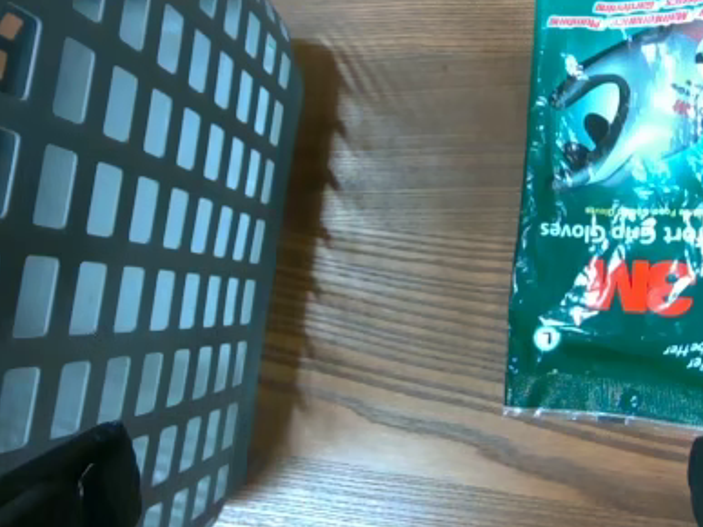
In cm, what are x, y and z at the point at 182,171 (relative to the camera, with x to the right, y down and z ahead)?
(-7.5, -4.1, 27.4)

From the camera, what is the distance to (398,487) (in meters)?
0.37

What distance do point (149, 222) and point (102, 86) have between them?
0.194 feet

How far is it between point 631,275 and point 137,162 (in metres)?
0.26

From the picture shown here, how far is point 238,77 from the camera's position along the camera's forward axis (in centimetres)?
31.4

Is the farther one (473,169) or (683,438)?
(473,169)

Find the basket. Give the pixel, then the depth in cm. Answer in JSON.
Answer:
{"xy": [79, 191], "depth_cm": 21.4}

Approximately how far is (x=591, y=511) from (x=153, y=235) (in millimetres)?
279

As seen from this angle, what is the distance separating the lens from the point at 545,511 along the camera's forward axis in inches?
13.31

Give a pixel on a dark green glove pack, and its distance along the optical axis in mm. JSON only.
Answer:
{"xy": [651, 173], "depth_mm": 317}

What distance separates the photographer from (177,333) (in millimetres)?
287

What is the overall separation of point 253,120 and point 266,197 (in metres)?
0.05

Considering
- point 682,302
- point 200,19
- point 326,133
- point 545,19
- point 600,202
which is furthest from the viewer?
point 326,133

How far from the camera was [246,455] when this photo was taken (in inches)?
15.58

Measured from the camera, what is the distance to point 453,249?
1.222 ft

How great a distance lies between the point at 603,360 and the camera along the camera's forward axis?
12.60 inches

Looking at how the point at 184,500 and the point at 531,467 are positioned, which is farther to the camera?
the point at 531,467

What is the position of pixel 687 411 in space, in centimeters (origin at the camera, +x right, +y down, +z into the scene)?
(18.2, 8.1, 30.1)

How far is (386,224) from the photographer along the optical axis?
39.1 cm
